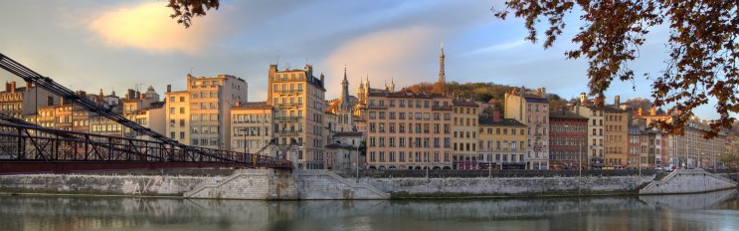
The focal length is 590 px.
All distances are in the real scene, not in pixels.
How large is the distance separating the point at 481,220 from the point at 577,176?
27.0 metres

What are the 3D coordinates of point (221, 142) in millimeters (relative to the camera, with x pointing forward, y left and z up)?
(76885, 19257, -3554)

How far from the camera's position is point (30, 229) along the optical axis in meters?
40.1

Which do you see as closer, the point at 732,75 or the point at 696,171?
the point at 732,75

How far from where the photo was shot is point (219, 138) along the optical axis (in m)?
77.2

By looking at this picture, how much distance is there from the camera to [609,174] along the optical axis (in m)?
69.8

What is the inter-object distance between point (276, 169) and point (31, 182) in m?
29.6

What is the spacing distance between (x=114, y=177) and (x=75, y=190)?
5.21m

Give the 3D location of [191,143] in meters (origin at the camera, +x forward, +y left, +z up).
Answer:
(77.76, 23.40, -3.73)

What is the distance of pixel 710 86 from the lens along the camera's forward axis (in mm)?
10590

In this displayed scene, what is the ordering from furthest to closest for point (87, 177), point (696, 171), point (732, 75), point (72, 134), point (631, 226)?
point (696, 171) → point (87, 177) → point (631, 226) → point (72, 134) → point (732, 75)

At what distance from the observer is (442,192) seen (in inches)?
2428

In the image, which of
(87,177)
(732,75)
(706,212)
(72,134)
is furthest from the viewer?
(87,177)

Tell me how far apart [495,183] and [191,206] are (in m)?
31.4

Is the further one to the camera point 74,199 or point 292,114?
point 292,114

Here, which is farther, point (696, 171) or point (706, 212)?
point (696, 171)

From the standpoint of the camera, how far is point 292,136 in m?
74.2

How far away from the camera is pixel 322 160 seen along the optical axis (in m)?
79.9

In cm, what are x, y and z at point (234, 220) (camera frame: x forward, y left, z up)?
(4493, 1027, -797)

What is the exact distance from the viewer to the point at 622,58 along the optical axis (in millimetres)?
11029

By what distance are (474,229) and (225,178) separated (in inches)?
1121

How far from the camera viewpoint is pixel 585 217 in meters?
48.3

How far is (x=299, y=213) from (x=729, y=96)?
4107 cm
